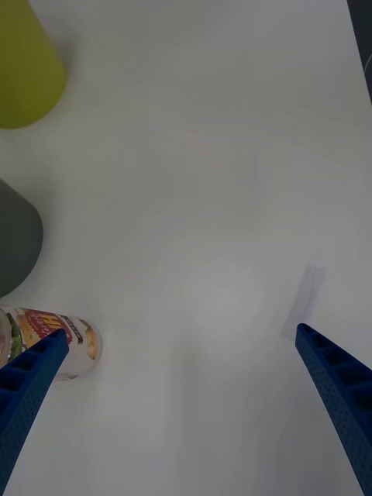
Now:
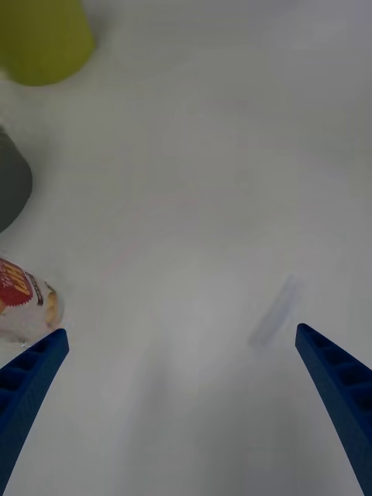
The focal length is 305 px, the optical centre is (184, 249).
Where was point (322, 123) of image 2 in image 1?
[306, 102]
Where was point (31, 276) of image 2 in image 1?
[66, 317]
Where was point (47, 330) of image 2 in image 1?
[92, 363]
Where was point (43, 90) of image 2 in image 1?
[29, 132]
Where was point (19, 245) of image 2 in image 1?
[46, 288]
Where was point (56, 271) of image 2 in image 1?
[86, 306]
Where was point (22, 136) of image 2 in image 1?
[22, 182]
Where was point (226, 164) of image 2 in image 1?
[221, 166]
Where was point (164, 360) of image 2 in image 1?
[206, 368]
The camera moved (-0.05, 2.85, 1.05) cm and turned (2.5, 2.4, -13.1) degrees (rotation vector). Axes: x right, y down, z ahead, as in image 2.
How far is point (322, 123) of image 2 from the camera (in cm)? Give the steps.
Match in image 1: (306, 102)
Lens distortion: small
Without the rotation = (306, 102) rotated by (-2.5, -2.4, 13.1) degrees = (317, 149)
Disparity in y = 149 - 123 = 26 px
Pixels from centre = 149 - 249 = -100 px
Depth = (focal length * move down - pixels from centre * move ahead) / disparity = (305 * 2.85 - (-100) * 1.05) / 26 = (869.25 - (-105)) / 26 = 974.25 / 26 = 37.5 cm
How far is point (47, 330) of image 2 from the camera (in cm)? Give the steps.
Match in image 1: (92, 363)
Lens distortion: small
Without the rotation = (92, 363) rotated by (-2.5, -2.4, 13.1) degrees = (50, 354)
Disparity in y = 354 - 330 = 24 px
Pixels from centre = 354 - 249 = 105 px
Depth = (focal length * move down - pixels from centre * move ahead) / disparity = (305 * 2.85 - 105 * 1.05) / 24 = (869.25 - 110.25) / 24 = 759 / 24 = 31.6 cm
